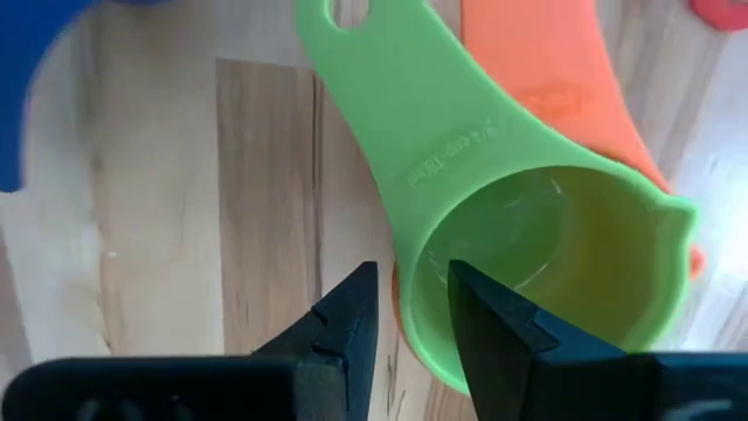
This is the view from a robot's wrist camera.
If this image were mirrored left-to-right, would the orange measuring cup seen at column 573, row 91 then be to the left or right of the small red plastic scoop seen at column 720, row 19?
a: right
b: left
a
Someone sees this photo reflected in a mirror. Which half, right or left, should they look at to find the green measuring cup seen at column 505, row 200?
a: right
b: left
b
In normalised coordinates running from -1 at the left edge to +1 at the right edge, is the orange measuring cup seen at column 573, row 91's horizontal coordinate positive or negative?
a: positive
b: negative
a
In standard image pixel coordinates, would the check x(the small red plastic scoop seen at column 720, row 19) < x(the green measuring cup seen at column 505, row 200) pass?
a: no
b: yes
a
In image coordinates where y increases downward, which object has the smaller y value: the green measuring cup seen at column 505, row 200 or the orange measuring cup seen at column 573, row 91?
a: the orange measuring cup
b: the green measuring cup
a
